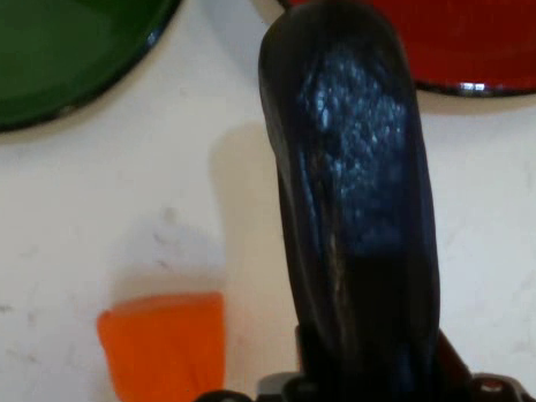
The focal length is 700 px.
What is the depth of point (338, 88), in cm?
15.5
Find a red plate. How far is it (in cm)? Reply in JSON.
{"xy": [483, 30], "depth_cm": 34.5}
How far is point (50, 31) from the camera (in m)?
0.371
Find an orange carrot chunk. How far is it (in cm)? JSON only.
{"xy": [160, 341], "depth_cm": 30.8}
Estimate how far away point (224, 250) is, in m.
0.358
